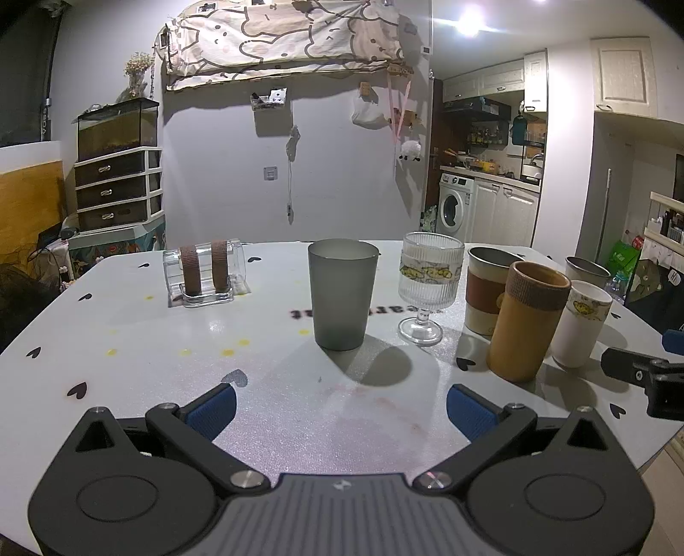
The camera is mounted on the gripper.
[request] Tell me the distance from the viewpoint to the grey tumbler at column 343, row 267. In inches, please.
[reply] 12.3 inches
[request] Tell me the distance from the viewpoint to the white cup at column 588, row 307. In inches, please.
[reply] 11.3 inches
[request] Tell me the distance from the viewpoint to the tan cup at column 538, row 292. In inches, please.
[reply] 10.5 inches
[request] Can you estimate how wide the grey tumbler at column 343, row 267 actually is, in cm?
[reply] 6.5 centimeters
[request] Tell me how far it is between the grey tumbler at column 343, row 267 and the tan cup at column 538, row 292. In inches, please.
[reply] 7.7 inches
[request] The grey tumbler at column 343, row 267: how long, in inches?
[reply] 5.1 inches
